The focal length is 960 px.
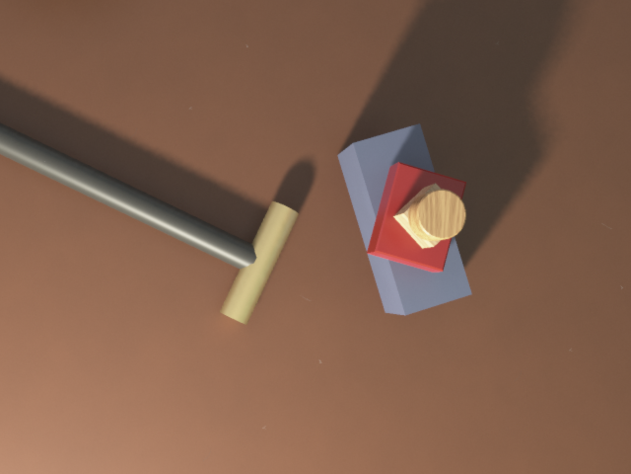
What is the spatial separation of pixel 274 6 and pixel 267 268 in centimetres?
24.4

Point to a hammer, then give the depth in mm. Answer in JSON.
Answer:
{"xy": [129, 200], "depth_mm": 831}

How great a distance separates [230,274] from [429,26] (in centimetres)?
29.9

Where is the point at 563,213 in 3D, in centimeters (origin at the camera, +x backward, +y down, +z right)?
(-91.6, -2.2, 23.5)

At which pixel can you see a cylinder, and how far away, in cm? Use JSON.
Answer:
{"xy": [437, 215], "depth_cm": 71.5}

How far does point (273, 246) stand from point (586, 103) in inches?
13.16

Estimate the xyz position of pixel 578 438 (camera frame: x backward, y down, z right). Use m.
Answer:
(-0.908, 0.189, 0.246)

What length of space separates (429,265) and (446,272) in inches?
1.68

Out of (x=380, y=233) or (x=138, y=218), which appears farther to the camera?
(x=138, y=218)

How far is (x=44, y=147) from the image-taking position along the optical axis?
827mm

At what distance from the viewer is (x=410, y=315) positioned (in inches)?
35.03

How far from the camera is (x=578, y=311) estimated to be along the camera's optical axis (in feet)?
2.999

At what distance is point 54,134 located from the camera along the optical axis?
849 millimetres

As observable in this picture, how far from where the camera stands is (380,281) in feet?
2.850

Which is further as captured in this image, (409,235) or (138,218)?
(138,218)

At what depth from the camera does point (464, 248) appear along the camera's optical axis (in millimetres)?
901

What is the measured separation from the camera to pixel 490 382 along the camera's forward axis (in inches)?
35.35

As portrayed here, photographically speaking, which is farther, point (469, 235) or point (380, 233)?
point (469, 235)

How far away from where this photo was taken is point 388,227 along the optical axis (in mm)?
776
